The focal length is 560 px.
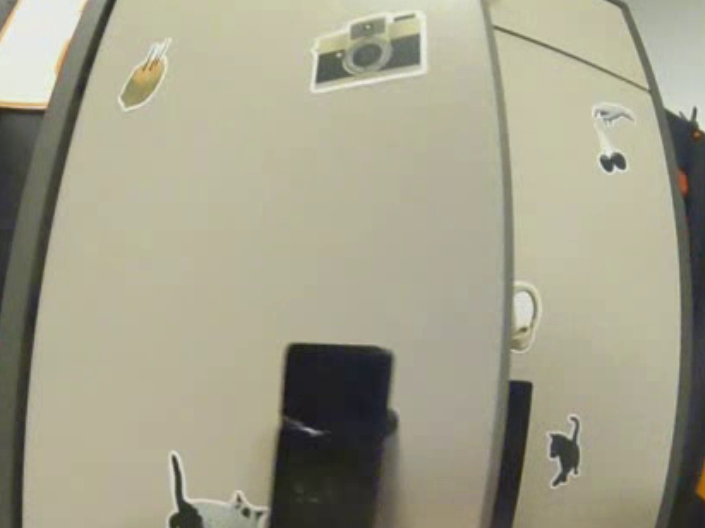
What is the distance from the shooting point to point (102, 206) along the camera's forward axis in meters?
0.245

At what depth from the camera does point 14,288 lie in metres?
0.249

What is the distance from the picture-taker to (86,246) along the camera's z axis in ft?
0.791

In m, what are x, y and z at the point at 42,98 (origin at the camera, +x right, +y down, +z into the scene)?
(-0.368, -0.248, 0.574)

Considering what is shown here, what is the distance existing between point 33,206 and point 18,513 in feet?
0.616

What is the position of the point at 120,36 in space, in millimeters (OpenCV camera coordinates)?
(-134, -165, 292)

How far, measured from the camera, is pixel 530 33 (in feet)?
1.433

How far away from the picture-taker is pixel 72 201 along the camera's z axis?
0.258m

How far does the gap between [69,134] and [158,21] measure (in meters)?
0.092

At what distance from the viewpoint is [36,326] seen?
0.795 feet

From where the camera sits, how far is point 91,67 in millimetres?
296

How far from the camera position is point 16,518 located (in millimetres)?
208

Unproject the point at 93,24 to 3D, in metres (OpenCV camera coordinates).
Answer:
(-0.161, -0.188, 0.305)

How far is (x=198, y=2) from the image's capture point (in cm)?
26.6

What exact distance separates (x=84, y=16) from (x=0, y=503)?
0.352 m
